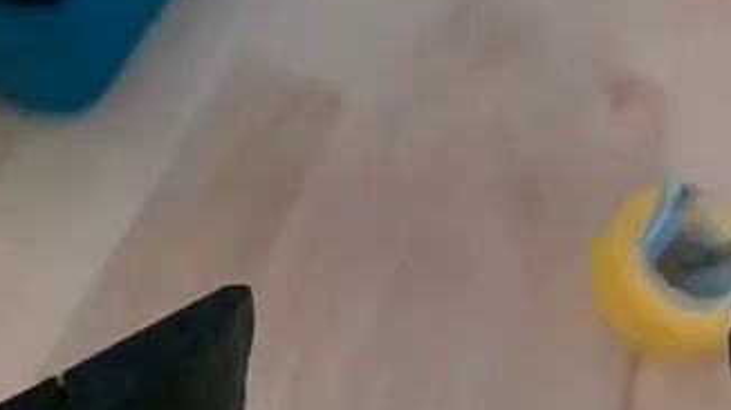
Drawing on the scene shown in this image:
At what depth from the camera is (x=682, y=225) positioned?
252 mm

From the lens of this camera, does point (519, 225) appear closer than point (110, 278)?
No

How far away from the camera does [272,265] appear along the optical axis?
26.4 cm

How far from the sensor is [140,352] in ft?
0.28

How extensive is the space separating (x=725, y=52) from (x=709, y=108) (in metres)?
0.04

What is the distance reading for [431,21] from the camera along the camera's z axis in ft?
1.10

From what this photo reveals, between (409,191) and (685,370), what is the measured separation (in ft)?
0.41

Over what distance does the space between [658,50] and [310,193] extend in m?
0.20

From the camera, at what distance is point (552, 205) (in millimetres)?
297

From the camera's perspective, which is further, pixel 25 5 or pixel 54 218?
pixel 25 5

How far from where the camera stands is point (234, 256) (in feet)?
0.86

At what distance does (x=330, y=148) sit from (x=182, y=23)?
85 mm

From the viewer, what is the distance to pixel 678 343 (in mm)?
264

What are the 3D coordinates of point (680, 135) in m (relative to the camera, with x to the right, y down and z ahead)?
(0.148, -0.032, 0.328)

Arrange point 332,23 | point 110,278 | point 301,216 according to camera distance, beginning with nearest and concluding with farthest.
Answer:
point 110,278
point 301,216
point 332,23

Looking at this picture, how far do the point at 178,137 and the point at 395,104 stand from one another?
9.0 cm

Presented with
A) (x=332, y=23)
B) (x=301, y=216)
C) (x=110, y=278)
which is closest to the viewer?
(x=110, y=278)

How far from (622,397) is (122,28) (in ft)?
0.74

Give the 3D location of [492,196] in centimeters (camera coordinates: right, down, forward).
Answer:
(5.2, -0.4, 29.4)

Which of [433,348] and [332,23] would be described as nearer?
[433,348]

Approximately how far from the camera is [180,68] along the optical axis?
0.30 m

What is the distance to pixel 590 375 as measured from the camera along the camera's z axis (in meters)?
0.26

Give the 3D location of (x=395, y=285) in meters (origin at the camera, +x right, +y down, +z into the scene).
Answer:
(0.012, 0.030, 0.268)
